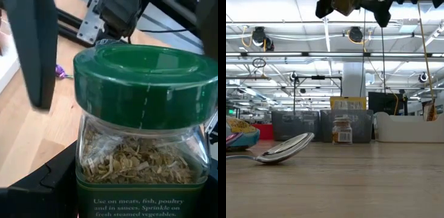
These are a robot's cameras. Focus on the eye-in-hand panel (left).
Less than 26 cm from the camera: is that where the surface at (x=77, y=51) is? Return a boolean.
False
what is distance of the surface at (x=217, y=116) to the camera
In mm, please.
About 576 mm.
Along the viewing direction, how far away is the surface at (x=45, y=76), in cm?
About 7.5 cm.
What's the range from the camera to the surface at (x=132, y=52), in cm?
About 7.0 cm.
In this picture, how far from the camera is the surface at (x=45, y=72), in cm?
About 7.7 cm.
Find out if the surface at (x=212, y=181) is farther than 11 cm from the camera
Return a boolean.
False
